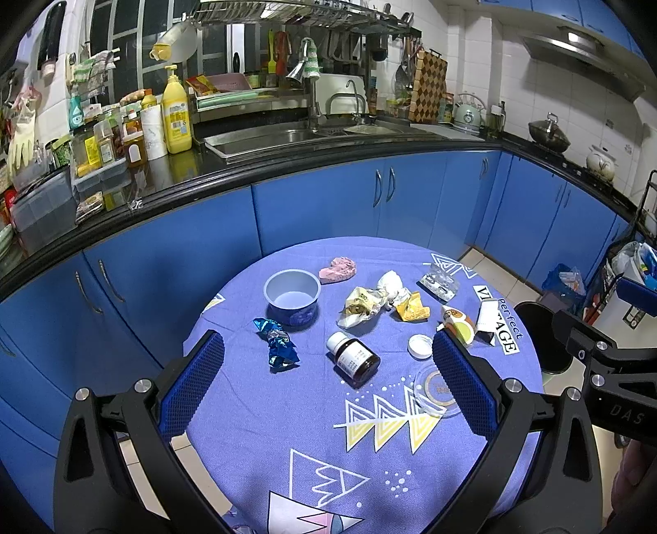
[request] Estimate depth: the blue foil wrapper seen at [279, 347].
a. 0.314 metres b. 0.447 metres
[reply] a
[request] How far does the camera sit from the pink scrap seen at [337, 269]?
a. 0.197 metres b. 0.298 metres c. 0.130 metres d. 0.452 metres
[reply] d
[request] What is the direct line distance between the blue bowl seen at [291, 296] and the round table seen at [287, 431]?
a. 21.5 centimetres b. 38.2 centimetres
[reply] a
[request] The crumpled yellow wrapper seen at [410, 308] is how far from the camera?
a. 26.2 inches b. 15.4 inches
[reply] b
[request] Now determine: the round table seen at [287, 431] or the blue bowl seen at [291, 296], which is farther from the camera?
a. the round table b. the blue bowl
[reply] b
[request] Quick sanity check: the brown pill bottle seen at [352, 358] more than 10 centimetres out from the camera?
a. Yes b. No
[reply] a
